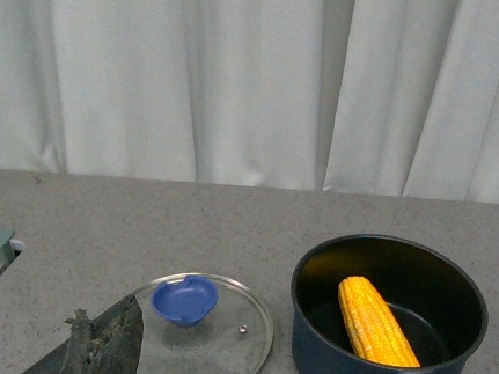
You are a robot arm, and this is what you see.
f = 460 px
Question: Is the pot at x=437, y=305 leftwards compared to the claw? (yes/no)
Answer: No

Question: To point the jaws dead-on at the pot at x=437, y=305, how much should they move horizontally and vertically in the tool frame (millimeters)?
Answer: Right 138 mm, then down 230 mm

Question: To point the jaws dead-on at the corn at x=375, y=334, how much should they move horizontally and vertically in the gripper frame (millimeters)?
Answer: Right 64 mm, then down 209 mm

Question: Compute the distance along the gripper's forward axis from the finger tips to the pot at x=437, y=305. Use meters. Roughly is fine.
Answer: About 0.28 m

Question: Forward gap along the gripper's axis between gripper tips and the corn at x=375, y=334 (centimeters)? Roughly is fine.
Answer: About 22 cm

